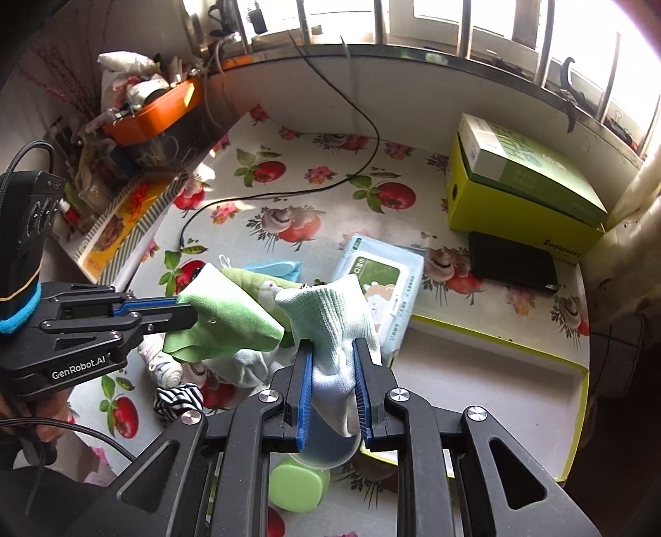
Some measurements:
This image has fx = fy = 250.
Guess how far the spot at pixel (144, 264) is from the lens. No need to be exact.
About 0.37 m

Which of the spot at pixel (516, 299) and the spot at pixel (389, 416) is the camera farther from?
The spot at pixel (516, 299)

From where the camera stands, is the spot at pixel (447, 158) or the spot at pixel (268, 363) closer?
The spot at pixel (268, 363)

